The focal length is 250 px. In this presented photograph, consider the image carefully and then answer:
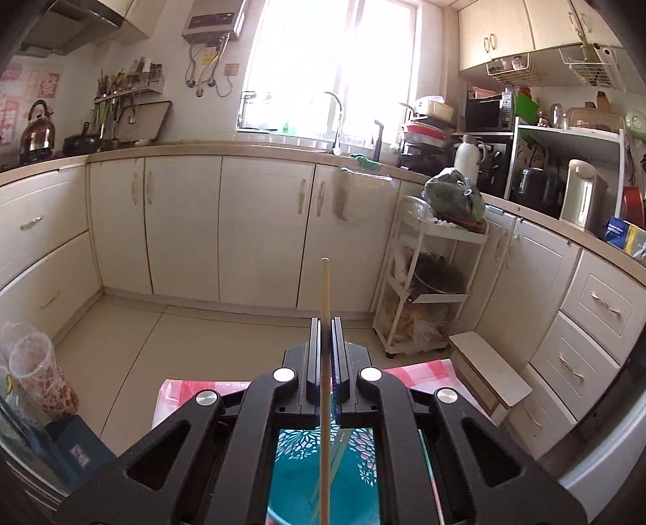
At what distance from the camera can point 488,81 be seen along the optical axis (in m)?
1.012

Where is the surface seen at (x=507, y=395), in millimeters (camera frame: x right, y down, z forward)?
(581, 412, 528)

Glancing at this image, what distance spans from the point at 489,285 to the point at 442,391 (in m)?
1.049

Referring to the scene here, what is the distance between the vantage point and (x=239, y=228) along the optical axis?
3.220 ft

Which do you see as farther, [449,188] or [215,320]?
[215,320]

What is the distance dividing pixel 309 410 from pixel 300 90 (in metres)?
1.639

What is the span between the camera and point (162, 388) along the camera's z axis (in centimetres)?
28.2

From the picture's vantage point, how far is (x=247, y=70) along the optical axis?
3.663ft

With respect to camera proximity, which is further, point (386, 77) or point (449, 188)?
point (386, 77)

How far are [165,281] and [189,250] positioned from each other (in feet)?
0.745

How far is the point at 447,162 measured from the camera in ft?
4.046

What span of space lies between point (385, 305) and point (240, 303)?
26.83 inches

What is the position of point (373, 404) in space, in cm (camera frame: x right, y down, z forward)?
(1.7, 4.5, 6.9)

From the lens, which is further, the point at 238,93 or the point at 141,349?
the point at 238,93

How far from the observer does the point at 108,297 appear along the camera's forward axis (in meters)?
1.005

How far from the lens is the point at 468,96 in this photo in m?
1.101

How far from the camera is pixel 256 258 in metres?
1.045

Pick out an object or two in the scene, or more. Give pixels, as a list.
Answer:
- blue basket (293, 482)
